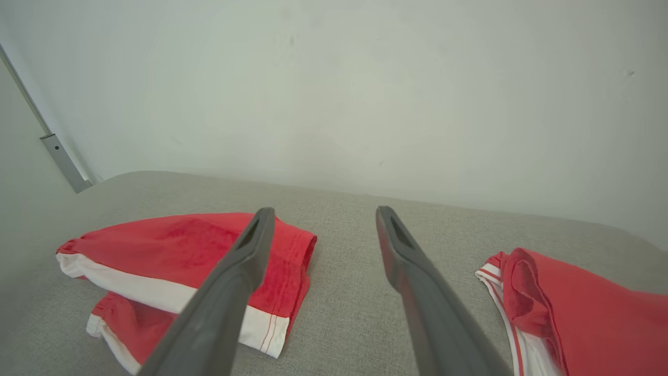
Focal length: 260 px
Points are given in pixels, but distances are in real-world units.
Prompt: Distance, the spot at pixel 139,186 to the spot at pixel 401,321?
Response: ~54.0 cm

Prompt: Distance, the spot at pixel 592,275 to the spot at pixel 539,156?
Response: ~28.5 cm

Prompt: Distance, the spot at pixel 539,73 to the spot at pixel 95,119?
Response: ~111.4 cm

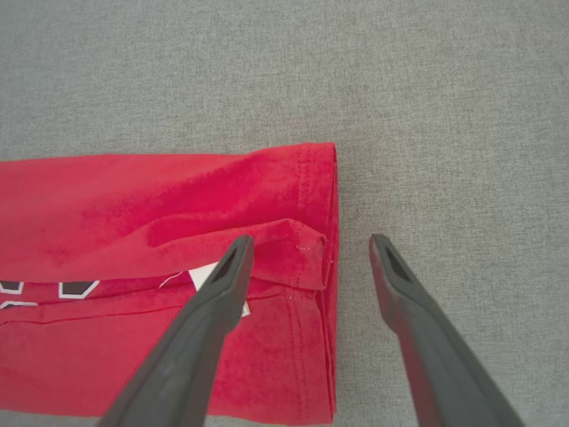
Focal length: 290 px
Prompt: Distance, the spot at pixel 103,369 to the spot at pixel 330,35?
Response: ~23.6 cm

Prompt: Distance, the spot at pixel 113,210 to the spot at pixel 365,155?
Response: ~13.8 cm

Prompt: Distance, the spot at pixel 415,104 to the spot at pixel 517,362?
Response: ~14.7 cm

